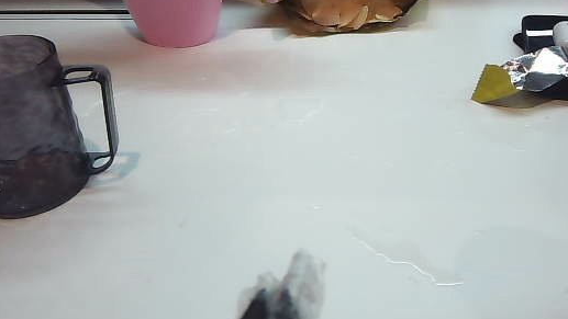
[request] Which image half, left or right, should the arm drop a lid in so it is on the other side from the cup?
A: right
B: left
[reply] A: right
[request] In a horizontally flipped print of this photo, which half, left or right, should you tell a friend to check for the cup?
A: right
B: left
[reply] A: right
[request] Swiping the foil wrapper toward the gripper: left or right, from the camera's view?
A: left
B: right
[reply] A: left
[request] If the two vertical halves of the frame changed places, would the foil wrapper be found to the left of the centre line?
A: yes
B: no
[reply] A: yes
